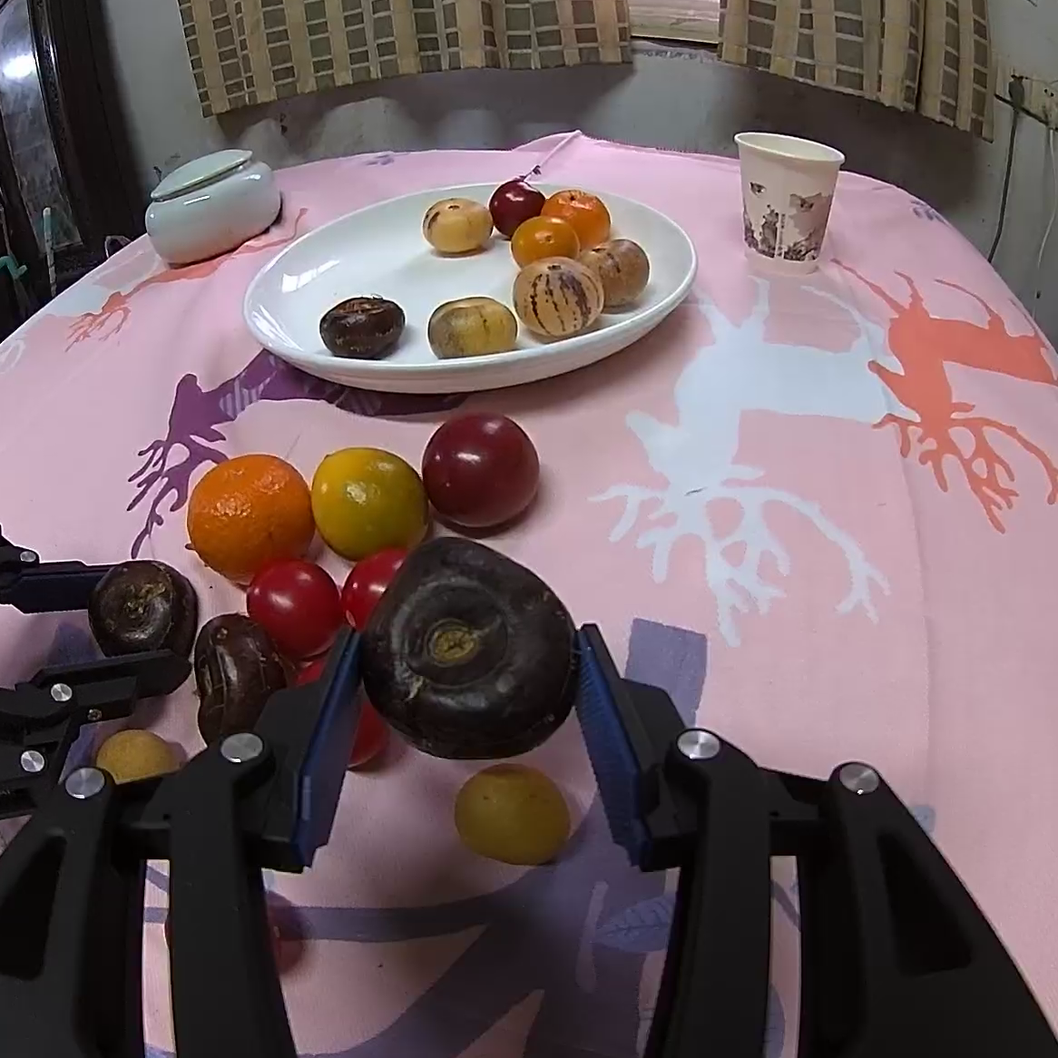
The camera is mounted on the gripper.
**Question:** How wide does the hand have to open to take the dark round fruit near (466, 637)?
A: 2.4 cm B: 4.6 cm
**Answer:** B

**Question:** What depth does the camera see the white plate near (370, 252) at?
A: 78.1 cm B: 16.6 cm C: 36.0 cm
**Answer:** C

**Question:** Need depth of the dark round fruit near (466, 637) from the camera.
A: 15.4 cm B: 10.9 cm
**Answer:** B

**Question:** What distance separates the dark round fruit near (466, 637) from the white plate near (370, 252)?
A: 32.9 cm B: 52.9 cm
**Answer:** A

